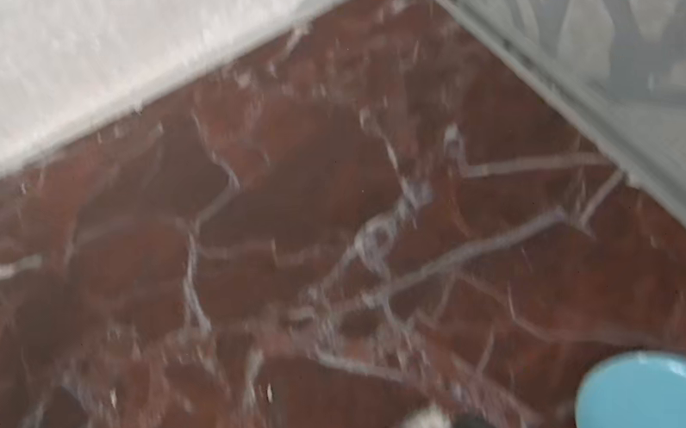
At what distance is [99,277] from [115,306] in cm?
2.9

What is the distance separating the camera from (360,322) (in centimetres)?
37.5

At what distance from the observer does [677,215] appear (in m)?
0.381

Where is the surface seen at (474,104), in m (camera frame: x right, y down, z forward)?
(0.089, -0.076, 0.445)

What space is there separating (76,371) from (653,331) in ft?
1.098

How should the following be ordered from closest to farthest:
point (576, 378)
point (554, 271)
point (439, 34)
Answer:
point (576, 378), point (554, 271), point (439, 34)

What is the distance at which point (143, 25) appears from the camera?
0.502 meters

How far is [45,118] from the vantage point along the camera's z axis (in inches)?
20.47

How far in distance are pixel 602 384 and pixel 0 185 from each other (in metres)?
0.467

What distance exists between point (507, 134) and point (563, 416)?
16.8cm

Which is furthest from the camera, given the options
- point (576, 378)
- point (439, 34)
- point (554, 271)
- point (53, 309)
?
point (439, 34)

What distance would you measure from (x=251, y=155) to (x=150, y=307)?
13.2cm

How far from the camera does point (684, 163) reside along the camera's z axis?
0.448 m

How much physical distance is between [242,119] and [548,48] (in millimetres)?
259

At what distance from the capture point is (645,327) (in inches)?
13.95

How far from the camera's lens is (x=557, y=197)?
39.8 centimetres

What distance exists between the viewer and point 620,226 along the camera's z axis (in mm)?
383

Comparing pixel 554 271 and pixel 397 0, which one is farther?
pixel 397 0

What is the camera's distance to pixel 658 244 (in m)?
0.375

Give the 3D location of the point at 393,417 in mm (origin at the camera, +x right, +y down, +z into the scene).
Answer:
(21, 97, 346)

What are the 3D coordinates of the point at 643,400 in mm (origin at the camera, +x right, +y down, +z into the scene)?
(128, 73, 320)

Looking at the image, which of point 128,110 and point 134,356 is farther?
point 128,110

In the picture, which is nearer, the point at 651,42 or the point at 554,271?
the point at 554,271
